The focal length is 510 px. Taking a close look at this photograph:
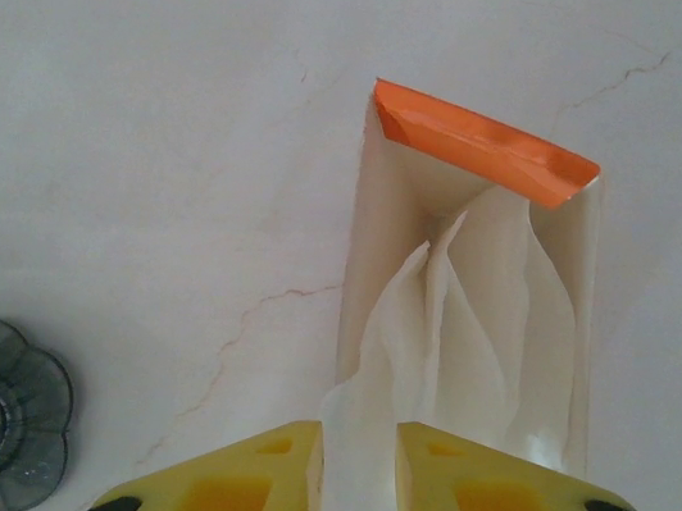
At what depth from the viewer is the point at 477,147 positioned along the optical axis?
107mm

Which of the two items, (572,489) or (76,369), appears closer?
(572,489)

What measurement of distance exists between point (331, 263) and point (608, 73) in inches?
6.31

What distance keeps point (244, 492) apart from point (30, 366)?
0.689 feet

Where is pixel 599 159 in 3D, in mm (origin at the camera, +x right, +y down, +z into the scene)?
(121, -45, 233)

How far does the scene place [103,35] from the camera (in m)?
0.261

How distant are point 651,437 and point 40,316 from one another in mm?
292

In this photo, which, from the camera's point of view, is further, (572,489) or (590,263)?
(590,263)

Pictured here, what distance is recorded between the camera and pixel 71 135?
257 mm

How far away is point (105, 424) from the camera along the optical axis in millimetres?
239

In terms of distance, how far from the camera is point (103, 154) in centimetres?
25.4

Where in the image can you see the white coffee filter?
(458,329)

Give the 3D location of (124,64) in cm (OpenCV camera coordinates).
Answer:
(-10.9, -9.7, 25.8)

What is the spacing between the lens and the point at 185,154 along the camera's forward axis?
0.250 m

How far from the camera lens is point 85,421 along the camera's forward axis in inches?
9.45

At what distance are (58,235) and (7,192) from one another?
0.036 m

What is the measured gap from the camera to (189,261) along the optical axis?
244mm

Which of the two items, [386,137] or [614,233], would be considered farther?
[614,233]
